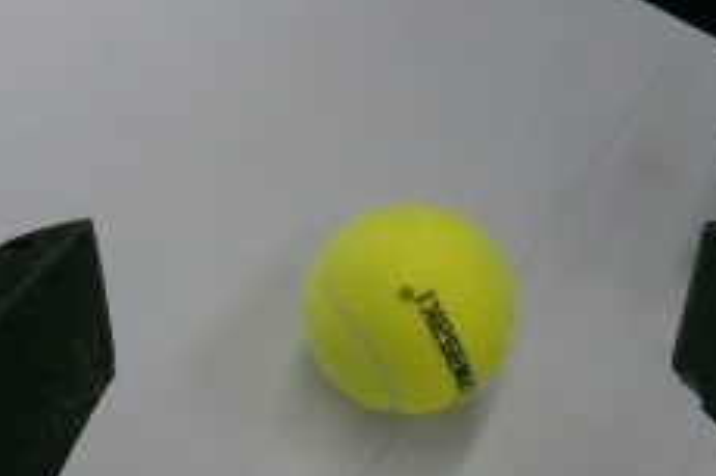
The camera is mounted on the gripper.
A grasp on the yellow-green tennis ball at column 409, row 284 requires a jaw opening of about 6.1 centimeters.
